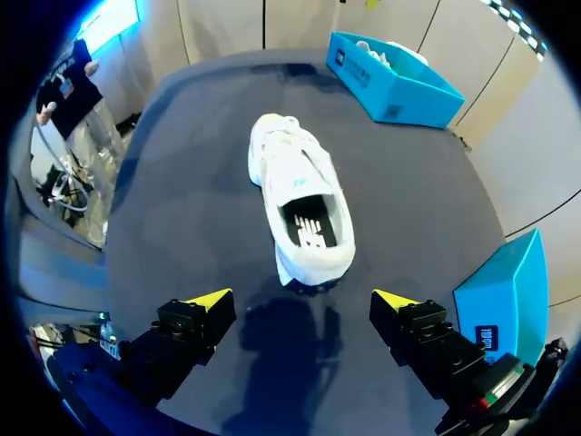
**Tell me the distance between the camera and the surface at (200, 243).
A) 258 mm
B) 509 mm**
A

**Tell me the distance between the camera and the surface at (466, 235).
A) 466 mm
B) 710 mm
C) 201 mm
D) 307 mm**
D

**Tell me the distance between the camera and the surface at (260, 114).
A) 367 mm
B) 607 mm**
A

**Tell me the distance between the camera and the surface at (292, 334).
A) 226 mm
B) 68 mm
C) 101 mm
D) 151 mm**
A

